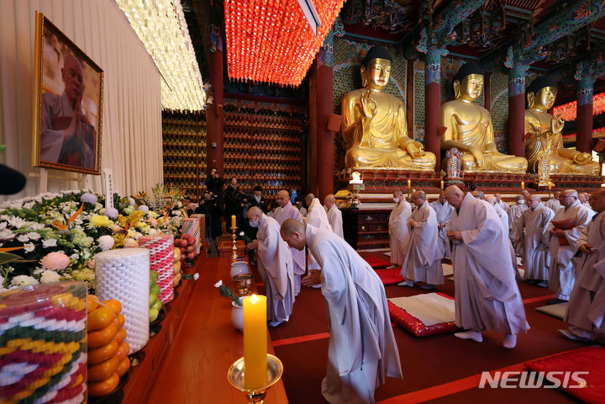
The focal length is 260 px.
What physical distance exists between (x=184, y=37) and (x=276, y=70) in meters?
2.58

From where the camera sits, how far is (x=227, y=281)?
109 inches

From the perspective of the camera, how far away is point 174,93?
16.6 feet

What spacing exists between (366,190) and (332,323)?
6.46 m

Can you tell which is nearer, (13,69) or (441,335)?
(13,69)

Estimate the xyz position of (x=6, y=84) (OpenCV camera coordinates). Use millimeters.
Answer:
(-1736, -687, 1516)

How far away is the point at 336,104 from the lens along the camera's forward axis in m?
9.95

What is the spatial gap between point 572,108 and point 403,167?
39.8ft

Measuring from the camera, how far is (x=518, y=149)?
427 inches

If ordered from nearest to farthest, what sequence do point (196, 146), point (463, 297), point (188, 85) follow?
point (463, 297)
point (188, 85)
point (196, 146)

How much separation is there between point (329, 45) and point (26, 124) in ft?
27.5

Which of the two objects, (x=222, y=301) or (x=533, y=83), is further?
(x=533, y=83)

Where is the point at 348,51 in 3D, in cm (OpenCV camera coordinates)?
(180, -589, 1016)

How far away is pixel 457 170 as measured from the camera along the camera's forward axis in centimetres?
902

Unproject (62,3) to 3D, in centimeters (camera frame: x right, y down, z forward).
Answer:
(-178, -146, 191)

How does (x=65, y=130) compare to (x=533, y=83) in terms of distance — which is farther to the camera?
(x=533, y=83)

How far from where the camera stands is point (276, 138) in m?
9.77

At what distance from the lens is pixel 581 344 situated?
8.61 feet

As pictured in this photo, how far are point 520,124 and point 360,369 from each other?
521 inches

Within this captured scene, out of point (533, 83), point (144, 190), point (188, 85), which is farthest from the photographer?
point (533, 83)

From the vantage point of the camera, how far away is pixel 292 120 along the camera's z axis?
9984 millimetres

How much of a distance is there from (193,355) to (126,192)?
232 cm

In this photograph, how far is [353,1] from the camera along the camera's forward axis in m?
8.30
